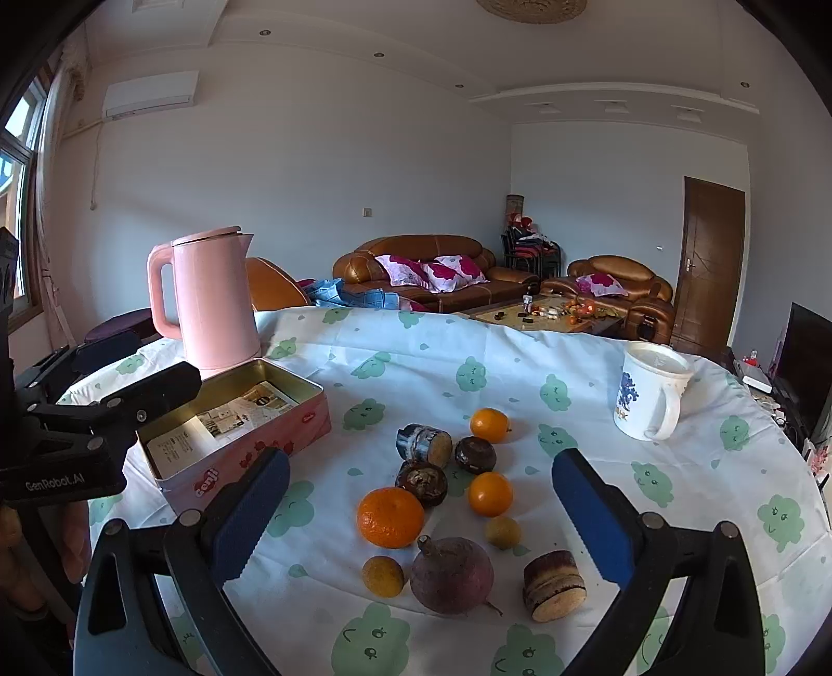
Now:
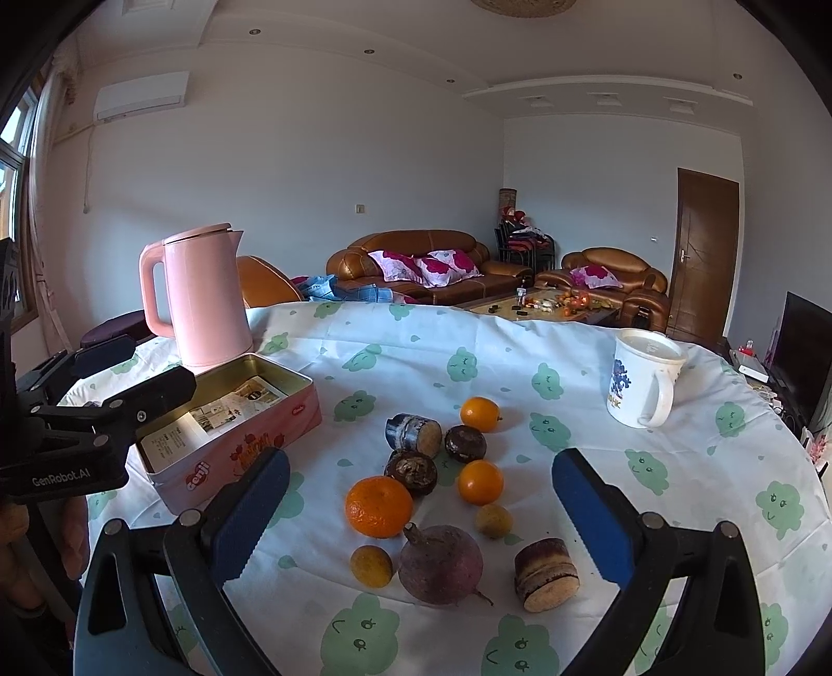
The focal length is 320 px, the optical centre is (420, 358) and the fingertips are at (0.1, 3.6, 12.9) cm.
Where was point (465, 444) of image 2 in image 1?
[475, 455]
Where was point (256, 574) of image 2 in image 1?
[265, 582]
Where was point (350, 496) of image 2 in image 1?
[362, 506]
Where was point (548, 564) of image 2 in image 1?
[557, 576]
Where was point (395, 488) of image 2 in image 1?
[407, 499]
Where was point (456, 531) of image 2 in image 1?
[468, 543]
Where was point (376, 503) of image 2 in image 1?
[388, 514]
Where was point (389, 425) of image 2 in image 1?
[400, 435]
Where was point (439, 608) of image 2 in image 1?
[449, 617]
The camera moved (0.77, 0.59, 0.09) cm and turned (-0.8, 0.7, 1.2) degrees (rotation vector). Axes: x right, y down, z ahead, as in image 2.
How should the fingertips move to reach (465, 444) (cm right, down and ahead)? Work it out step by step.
Same point in image 1: (475, 455)
Lens distortion: small
With the camera's turn undone = (475, 455) rotated by (0.8, -0.7, -1.2) degrees = (473, 449)
Shift in x = 473 - 465 = 8 px, too small to triangulate
Depth by eye ~ 27.1 cm
Right of the camera ~ 4.0 cm
Down from the camera ~ 7.5 cm
Offset = (right, down, depth) - fingertips = (4.0, 7.5, 27.1) - (0.1, 3.6, 12.9) = (3.9, 3.9, 14.2) cm
Is that point where the fingertips would close? no
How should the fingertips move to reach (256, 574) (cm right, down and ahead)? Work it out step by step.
Same point in image 1: (265, 582)
Lens distortion: too large to triangulate
Depth by eye ~ 15.9 cm
Right of the camera ~ -11.2 cm
Down from the camera ~ 14.7 cm
Offset = (right, down, depth) - fingertips = (-11.2, 14.7, 15.9) - (0.1, 3.6, 12.9) = (-11.3, 11.1, 3.0) cm
Is that point where the fingertips would close? no
